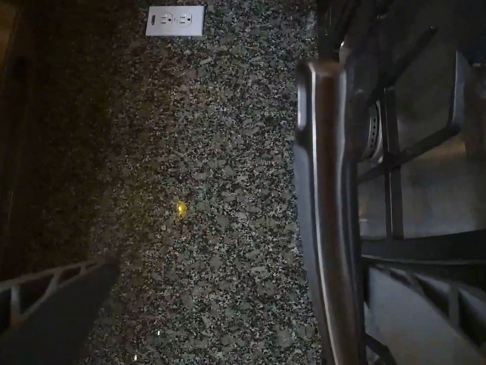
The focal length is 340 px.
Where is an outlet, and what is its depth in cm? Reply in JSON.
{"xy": [181, 20], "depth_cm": 66.2}
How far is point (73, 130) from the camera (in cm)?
62.0
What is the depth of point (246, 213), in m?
0.580
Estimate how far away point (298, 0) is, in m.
0.665
